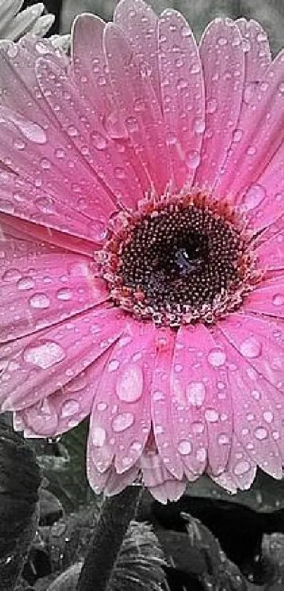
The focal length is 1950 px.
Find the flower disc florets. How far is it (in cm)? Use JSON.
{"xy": [179, 261], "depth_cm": 44.2}
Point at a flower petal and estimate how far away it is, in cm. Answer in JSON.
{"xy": [181, 94], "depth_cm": 40.0}
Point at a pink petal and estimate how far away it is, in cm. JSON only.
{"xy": [101, 87], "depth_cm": 39.1}
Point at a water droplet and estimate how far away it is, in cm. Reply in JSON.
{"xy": [44, 355], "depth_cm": 36.7}
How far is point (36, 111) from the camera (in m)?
0.384
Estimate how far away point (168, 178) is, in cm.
41.9
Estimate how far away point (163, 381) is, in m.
0.369
